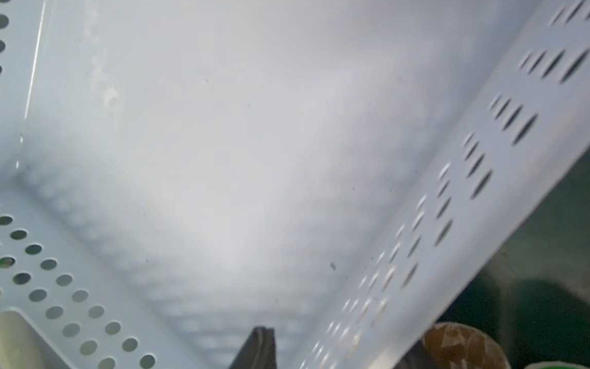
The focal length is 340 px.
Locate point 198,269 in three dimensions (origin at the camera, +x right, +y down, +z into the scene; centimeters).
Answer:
(-5.6, 4.6, 21.1)

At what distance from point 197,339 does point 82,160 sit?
12.8 centimetres

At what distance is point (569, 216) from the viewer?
134 mm

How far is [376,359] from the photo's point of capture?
0.275ft

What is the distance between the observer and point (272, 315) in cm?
20.0

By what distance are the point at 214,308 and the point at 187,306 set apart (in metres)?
0.02

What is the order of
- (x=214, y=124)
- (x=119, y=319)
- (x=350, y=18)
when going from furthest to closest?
1. (x=119, y=319)
2. (x=214, y=124)
3. (x=350, y=18)

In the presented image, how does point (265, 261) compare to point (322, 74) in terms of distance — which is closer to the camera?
point (322, 74)

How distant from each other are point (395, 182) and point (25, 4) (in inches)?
8.56

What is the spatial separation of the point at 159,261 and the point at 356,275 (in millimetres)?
128

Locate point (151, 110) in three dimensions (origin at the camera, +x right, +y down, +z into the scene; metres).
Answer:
(-0.078, -0.038, 0.192)

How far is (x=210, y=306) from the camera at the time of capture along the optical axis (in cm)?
21.6

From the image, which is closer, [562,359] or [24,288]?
[562,359]

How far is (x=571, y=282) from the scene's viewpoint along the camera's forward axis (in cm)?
14.1

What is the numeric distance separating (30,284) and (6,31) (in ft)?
0.44

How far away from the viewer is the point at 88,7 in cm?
19.1

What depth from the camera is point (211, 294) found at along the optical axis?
0.699 feet

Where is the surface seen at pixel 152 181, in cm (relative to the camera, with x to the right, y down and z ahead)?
(-8.2, -0.3, 20.7)

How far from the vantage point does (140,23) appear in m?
0.18

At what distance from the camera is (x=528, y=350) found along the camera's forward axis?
0.15 metres

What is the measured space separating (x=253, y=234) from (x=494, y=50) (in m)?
0.14

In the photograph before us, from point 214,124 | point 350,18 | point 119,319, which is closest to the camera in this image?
point 350,18
